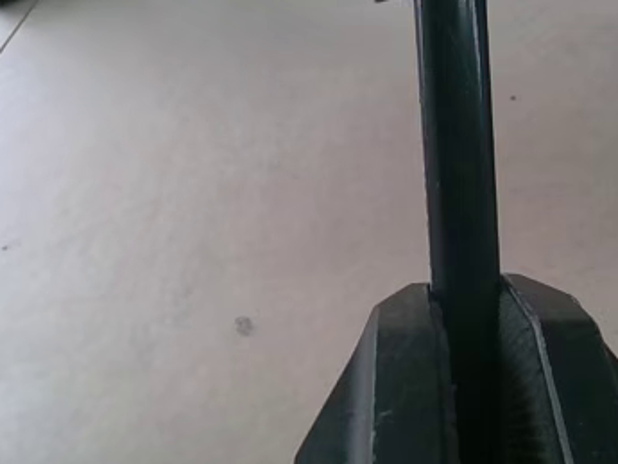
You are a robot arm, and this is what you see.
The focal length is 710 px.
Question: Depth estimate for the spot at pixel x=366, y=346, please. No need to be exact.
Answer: approximately 3 in

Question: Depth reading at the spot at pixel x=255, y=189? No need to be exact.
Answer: approximately 10 in

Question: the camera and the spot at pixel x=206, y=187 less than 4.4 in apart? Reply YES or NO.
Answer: NO

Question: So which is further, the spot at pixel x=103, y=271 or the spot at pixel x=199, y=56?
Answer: the spot at pixel x=199, y=56

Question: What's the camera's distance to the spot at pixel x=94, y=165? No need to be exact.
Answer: approximately 11 in

